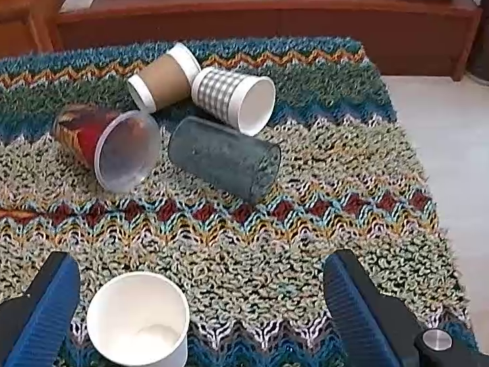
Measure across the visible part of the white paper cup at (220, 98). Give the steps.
True span ≈ 10.3 cm
Edge pixels: (191, 93), (273, 109)
Span in pixels = √((273 − 191)² + (109 − 93)²) = 84 px
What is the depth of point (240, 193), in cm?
41.8
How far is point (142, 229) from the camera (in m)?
0.42
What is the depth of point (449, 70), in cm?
157.9
